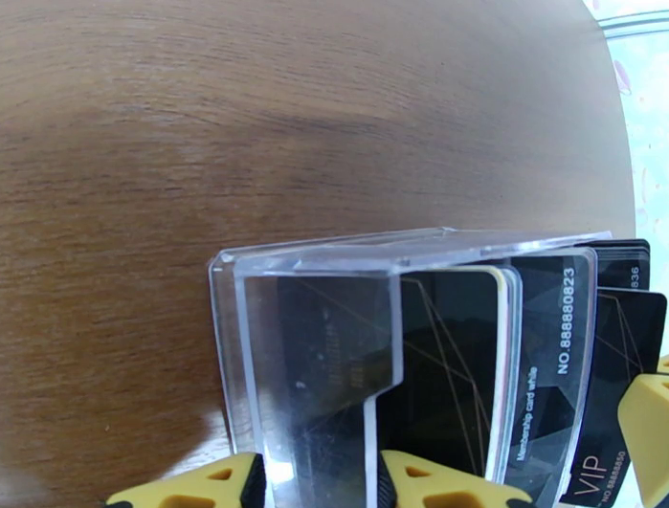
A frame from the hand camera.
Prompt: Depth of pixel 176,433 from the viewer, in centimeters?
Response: 8.9

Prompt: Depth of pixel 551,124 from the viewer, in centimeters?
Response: 22.3

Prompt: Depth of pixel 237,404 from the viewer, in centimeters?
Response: 10.0

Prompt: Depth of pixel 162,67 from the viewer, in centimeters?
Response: 8.4

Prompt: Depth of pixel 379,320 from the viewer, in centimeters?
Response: 7.5

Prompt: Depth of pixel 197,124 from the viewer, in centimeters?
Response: 9.1

